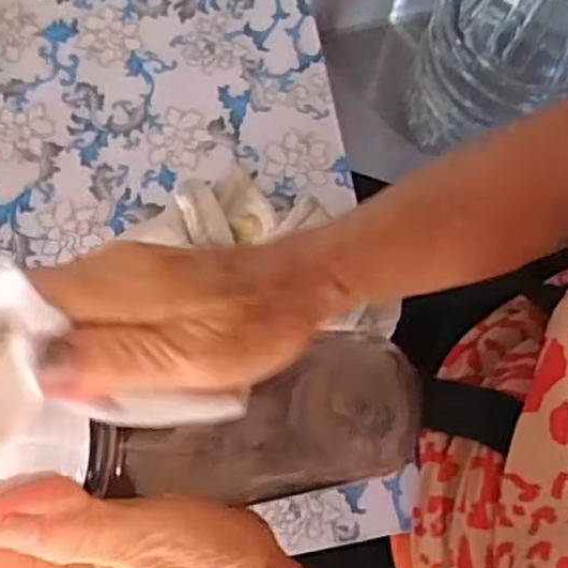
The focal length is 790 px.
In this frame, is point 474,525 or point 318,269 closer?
point 318,269

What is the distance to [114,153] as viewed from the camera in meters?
0.52

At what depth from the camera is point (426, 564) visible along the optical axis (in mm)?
455

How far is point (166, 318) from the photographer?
248mm

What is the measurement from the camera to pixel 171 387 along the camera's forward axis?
255 millimetres

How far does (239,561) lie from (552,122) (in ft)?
0.79

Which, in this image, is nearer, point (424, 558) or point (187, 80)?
point (424, 558)

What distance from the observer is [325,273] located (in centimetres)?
28.4

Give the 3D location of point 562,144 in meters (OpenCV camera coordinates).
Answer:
(0.128, -0.064, 0.357)

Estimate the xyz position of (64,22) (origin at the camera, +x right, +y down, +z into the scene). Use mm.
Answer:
(-154, -183, 541)

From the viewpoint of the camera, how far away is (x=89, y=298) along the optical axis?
0.795ft

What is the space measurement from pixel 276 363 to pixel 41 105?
0.34 m

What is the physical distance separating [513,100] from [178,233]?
0.50 meters

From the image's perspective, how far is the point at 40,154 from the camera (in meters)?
0.52

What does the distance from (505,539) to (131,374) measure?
225 millimetres

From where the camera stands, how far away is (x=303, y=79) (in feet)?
1.75

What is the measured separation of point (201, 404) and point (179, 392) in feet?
0.04

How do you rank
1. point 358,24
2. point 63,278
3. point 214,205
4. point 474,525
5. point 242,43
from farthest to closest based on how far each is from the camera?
1. point 358,24
2. point 242,43
3. point 214,205
4. point 474,525
5. point 63,278

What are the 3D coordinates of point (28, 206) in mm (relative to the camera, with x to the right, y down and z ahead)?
(-167, -51, 511)

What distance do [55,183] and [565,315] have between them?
1.089 feet

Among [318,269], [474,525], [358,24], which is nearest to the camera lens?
[318,269]

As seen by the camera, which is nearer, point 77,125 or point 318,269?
point 318,269

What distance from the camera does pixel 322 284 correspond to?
0.28m
